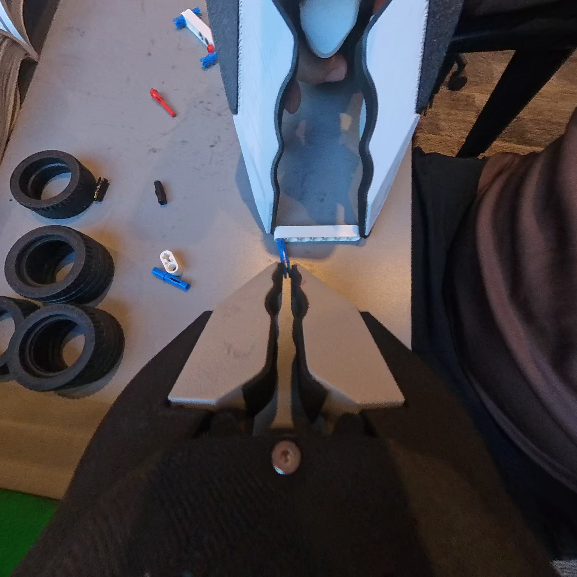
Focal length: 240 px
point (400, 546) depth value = 3.9 centimetres
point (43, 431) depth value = 13.0 centimetres
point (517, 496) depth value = 21.2 centimetres
